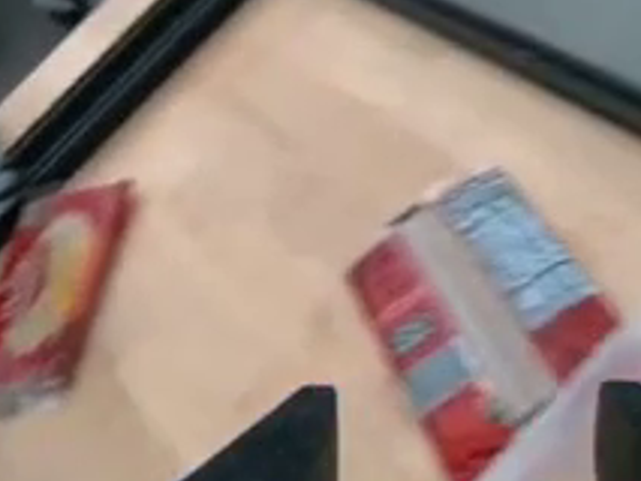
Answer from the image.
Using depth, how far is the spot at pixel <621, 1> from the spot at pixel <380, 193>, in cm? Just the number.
134.4
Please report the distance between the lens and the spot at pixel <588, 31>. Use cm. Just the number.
175.4
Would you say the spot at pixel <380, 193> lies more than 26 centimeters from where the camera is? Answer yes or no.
Yes.
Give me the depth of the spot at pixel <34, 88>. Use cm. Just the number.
88.0
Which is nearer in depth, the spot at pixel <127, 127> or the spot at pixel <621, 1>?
spot at pixel <127, 127>
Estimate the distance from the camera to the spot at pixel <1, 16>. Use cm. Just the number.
323.5
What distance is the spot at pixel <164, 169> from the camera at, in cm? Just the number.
71.7
